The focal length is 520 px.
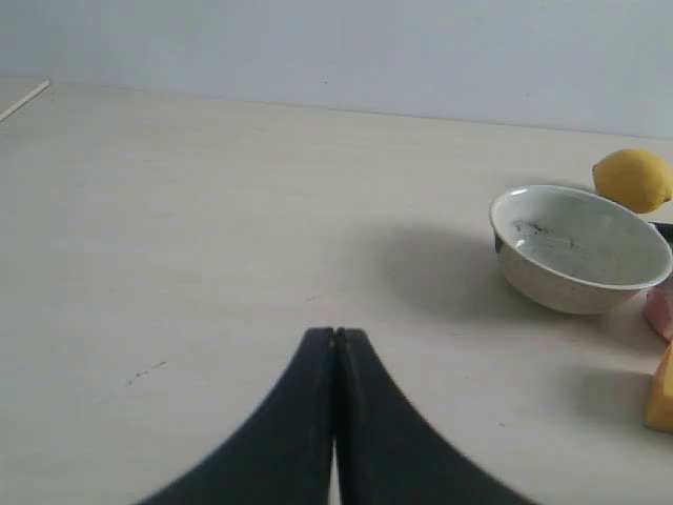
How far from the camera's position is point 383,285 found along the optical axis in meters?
0.399

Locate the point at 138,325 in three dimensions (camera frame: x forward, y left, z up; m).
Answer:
(0.354, 0.134, -0.066)

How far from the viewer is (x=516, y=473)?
0.278m

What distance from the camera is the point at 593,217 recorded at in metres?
0.421

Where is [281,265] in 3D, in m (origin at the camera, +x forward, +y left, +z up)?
(0.413, 0.043, -0.029)

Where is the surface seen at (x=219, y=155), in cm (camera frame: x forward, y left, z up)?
(56.0, 12.5, 8.0)

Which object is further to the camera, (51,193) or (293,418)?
(51,193)

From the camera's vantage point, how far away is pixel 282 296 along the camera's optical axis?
1.258 ft

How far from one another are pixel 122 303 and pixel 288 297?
0.118m

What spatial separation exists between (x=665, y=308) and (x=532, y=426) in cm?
14.0

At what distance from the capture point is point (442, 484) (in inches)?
2.46

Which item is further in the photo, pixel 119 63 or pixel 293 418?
pixel 119 63

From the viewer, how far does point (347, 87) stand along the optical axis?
2.171 feet

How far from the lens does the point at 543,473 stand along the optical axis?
0.914ft

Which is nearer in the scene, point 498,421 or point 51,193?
point 498,421

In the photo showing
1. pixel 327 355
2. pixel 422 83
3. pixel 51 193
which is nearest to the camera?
pixel 327 355

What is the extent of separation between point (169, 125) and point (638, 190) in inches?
19.61

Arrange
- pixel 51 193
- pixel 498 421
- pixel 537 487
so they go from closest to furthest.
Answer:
pixel 537 487
pixel 498 421
pixel 51 193

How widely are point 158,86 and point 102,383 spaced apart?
0.472 metres

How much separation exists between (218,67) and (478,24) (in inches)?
12.66

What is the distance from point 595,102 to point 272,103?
40.8 cm

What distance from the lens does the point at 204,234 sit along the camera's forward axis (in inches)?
17.39

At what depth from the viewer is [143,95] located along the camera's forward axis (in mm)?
679
